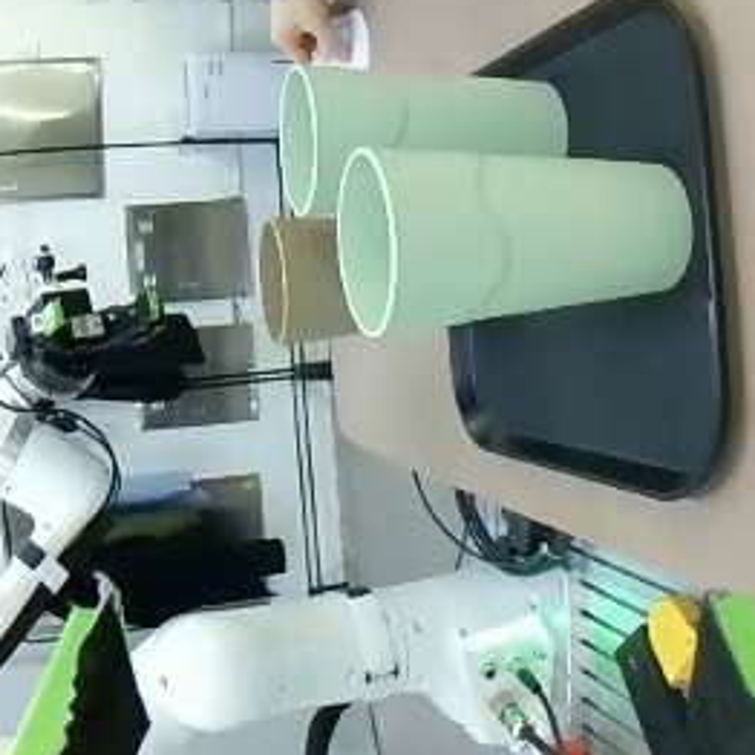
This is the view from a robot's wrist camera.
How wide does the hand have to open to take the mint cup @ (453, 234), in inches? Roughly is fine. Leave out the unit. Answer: 3
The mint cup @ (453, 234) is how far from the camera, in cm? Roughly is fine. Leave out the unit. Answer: 45
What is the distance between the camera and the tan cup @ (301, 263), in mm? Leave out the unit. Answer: 668
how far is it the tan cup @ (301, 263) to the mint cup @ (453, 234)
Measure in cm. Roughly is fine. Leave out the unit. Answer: 24
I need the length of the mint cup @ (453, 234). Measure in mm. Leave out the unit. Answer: 173
